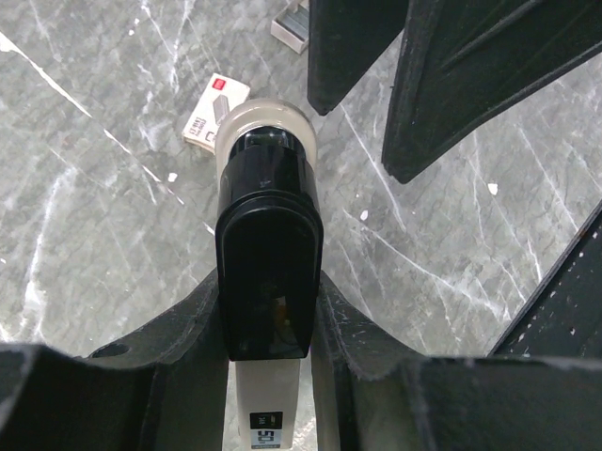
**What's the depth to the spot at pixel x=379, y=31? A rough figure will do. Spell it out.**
Eighteen centimetres.

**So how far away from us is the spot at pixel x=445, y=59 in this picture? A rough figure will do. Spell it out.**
Eleven centimetres.

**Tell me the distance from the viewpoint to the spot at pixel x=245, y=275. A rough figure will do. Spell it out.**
Eleven centimetres.

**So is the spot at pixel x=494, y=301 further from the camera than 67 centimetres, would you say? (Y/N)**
N.

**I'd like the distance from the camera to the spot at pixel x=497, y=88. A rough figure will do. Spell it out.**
Twelve centimetres.

